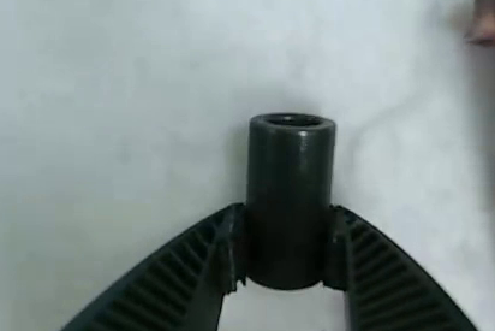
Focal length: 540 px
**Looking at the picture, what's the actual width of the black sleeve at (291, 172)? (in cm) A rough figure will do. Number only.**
2

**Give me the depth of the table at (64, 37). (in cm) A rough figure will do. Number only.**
13

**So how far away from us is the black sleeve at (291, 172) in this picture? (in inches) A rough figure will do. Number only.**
5

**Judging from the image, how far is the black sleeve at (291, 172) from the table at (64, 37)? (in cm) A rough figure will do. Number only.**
7

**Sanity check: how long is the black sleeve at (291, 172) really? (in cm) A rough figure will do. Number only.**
4

